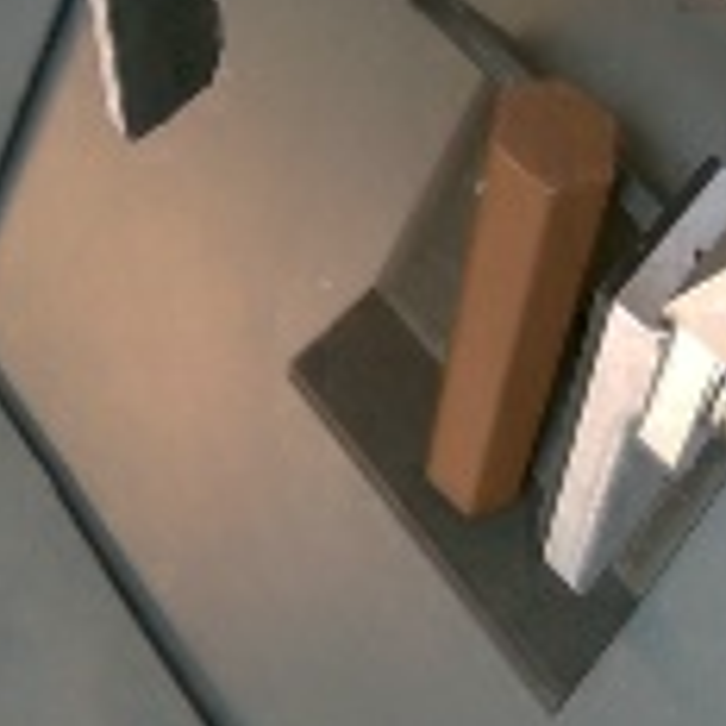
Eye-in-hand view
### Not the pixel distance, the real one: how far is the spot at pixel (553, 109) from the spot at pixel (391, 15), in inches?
5 inches

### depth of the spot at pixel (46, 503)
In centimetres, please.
41 centimetres

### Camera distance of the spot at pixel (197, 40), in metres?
0.17 metres

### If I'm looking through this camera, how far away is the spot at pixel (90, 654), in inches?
15 inches

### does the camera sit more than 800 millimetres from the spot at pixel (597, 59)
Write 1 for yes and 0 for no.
0

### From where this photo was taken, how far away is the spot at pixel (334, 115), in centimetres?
36 centimetres

